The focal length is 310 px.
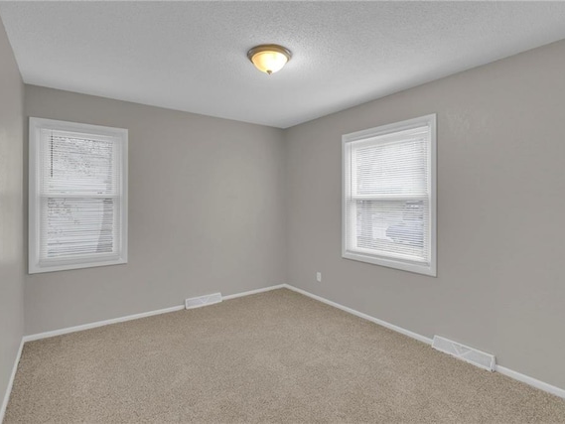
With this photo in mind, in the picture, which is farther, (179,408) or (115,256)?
(115,256)

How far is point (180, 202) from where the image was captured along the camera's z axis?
4.03m

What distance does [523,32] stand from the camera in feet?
7.08

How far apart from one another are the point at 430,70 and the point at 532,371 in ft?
8.49

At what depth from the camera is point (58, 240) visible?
10.7ft

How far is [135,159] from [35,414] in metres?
2.57

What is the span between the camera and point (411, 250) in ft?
10.8

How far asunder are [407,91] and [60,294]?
4214 mm

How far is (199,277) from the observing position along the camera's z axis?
13.8 ft

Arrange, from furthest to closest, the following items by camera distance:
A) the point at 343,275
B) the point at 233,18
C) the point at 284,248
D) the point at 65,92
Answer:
the point at 284,248, the point at 343,275, the point at 65,92, the point at 233,18

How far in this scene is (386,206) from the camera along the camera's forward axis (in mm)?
3563

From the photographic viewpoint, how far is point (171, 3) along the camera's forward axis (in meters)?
1.85

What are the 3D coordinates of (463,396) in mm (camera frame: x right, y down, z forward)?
(1293, 1322, 2227)

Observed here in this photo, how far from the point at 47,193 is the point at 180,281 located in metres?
1.77

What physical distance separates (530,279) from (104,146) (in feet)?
14.1

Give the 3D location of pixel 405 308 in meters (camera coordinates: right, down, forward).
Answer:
(1.30, 1.01, 3.27)

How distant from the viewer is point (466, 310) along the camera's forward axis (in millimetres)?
2784

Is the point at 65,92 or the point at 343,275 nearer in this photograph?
the point at 65,92

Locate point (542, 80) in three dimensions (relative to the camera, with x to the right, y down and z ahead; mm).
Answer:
(1934, -975, 2317)

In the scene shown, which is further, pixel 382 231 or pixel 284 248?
pixel 284 248

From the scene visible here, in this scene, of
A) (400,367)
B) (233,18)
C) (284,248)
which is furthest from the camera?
(284,248)

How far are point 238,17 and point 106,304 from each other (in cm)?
326

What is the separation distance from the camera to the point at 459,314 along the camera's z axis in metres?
2.83
